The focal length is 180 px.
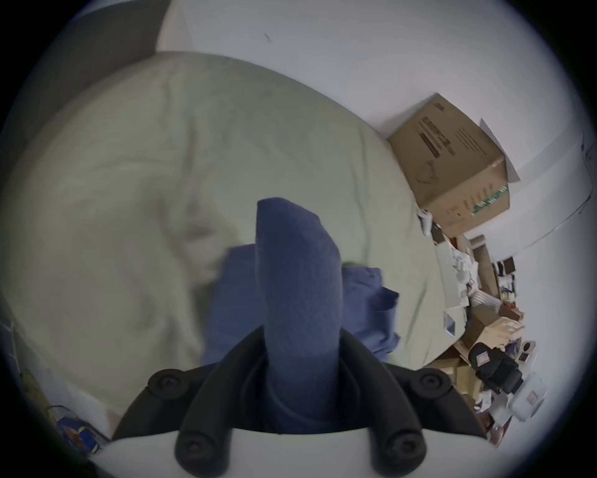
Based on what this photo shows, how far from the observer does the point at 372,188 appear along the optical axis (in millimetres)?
474

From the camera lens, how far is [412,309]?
0.365 m

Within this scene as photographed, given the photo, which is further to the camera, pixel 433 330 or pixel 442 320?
pixel 442 320

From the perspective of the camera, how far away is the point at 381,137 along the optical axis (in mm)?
883

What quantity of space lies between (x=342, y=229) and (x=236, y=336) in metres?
0.253

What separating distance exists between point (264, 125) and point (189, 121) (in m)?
0.169

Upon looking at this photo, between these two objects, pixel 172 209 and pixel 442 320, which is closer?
pixel 172 209

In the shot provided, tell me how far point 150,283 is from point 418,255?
0.641 metres

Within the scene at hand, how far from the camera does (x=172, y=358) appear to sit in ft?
0.419

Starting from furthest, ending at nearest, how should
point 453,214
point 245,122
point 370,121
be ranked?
point 370,121, point 453,214, point 245,122

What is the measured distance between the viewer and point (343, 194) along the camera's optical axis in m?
0.378

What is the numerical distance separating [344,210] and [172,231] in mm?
309

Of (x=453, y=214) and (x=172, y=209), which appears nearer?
(x=172, y=209)

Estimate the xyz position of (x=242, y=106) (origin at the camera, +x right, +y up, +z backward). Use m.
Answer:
(-0.141, 0.332, -0.346)

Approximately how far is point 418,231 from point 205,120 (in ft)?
2.394

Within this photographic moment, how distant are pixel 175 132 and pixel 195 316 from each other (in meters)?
0.304

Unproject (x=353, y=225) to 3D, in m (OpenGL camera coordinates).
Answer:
(0.112, 0.030, -0.351)

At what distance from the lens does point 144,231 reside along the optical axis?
0.160 metres

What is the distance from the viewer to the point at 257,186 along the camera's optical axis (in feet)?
0.884

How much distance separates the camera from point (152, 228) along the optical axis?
167 millimetres

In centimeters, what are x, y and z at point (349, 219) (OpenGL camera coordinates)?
(10.4, 4.2, -35.2)

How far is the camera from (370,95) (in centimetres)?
72.4

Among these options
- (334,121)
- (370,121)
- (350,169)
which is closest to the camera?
(350,169)
